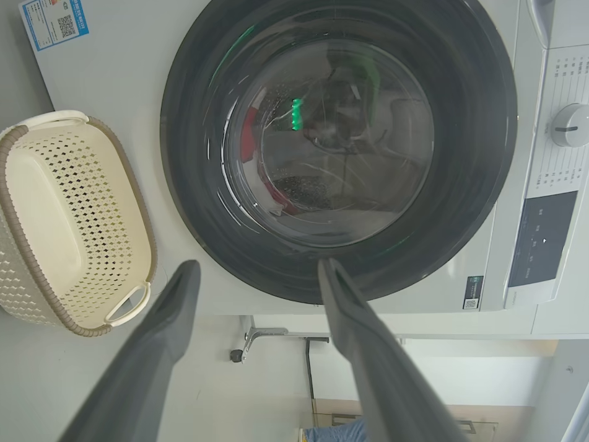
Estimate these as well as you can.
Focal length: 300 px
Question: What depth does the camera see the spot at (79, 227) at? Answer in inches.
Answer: 19 inches

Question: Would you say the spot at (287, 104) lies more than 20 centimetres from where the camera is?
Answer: Yes

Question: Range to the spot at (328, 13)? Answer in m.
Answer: 0.41 metres

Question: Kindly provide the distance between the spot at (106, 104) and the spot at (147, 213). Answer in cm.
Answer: 18 centimetres

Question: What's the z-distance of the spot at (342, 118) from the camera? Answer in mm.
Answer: 485 millimetres

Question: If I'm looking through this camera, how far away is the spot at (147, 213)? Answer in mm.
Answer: 497 millimetres

